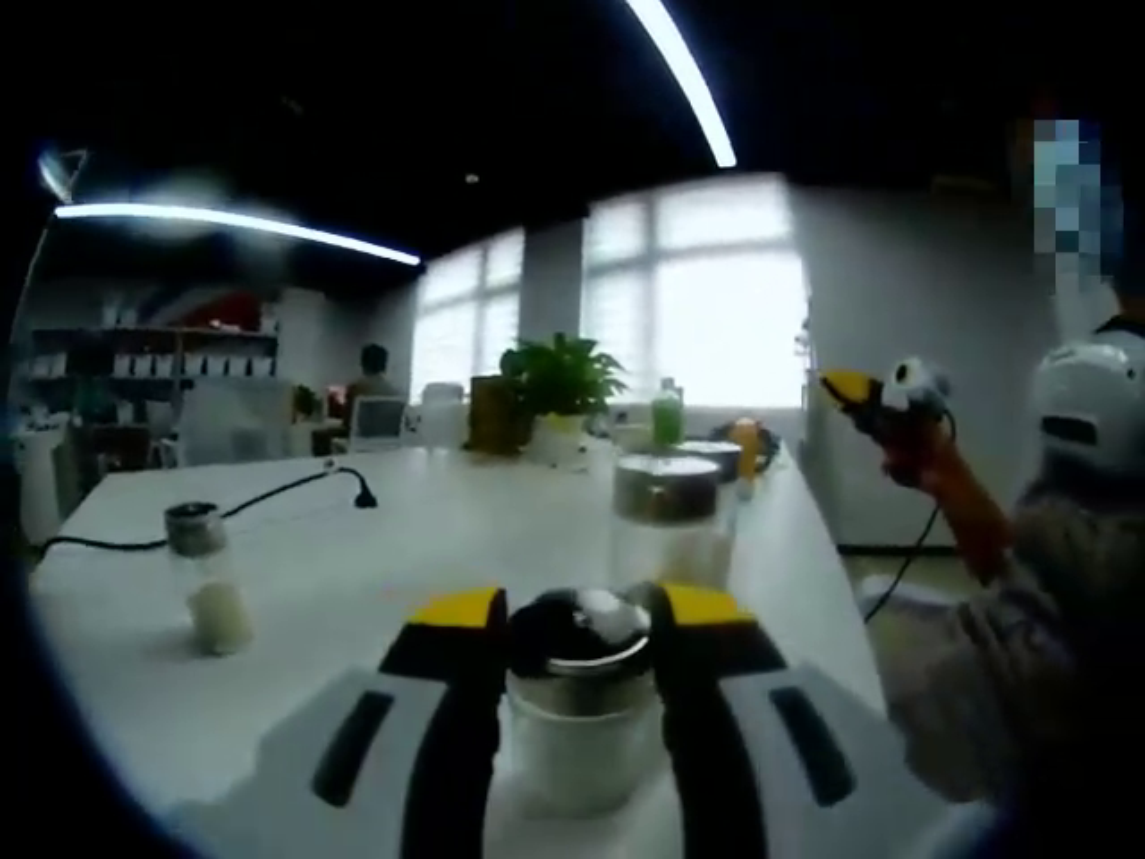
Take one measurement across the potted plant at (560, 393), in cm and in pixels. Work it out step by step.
Real size ≈ 31.9 cm
Opposite edges: (519, 409), (621, 370)
Size in the image = √((621 - 519)² + (409 - 370)²) = 109 px
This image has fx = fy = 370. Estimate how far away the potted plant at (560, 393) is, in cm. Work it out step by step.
Distance from the camera = focal length · real size / size in the image = 370 · 31.9 / 109 = 108.3 cm
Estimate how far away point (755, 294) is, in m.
2.217
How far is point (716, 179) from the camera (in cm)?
227.5
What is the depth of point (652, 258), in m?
2.613
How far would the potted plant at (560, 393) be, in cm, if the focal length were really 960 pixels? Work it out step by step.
Distance from the camera = focal length · real size / size in the image = 960 · 31.9 / 109 = 281.0 cm
